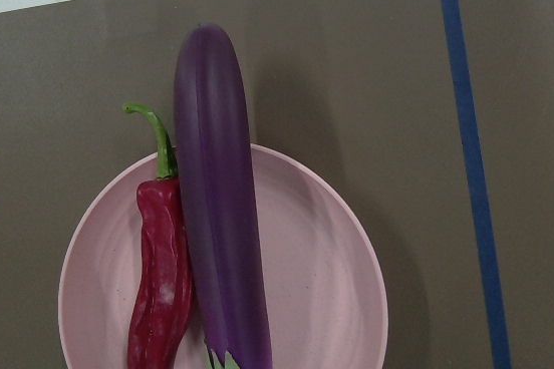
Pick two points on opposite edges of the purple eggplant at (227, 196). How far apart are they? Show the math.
True span ≈ 3.9 cm
Edges: (182, 202), (254, 194)
Span in the image = sqrt((254 - 182)^2 + (202 - 194)^2) = 72 px
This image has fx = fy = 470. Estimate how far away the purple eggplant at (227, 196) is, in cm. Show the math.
Distance from the camera = focal length * true span / span in the image = 470 * 3.9 / 72 = 25.5 cm
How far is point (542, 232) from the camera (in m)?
0.28
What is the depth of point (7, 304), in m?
0.33
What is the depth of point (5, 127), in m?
0.34
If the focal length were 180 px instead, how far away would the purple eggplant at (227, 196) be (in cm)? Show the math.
Distance from the camera = focal length * true span / span in the image = 180 * 3.9 / 72 = 9.8 cm
